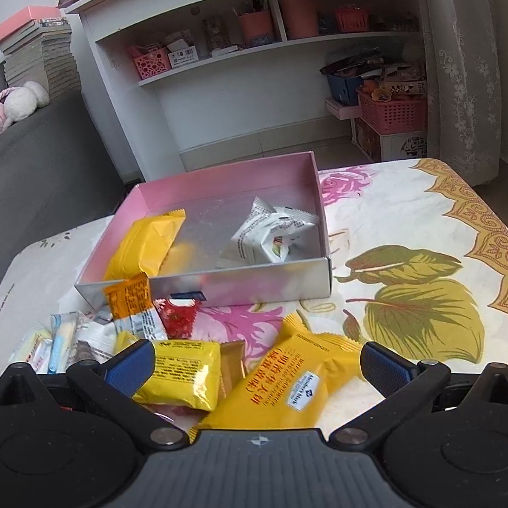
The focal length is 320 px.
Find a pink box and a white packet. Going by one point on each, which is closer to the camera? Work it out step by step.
Pink box: pixel (216, 198), depth ≈ 41.7 cm
White packet: pixel (268, 233), depth ≈ 27.6 cm
Comparison: 27.6 < 41.7
Closer to the camera: white packet
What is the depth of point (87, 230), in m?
0.46
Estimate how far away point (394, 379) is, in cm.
9.8
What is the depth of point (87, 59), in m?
0.84
